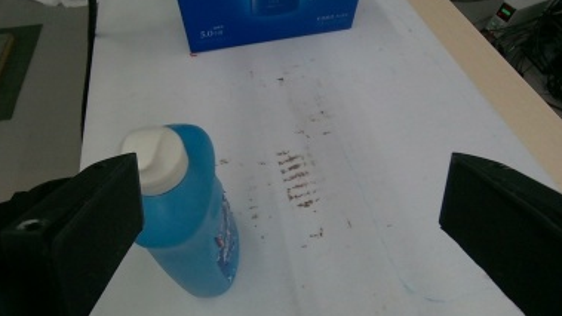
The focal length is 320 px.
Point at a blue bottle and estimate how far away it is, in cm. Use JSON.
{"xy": [189, 235], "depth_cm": 16.4}
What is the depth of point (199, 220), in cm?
16.5
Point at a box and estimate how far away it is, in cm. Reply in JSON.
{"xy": [245, 6], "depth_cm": 42.0}
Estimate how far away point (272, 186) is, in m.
0.346
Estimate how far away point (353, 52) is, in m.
0.458
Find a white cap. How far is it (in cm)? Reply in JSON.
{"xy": [156, 144], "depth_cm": 14.4}
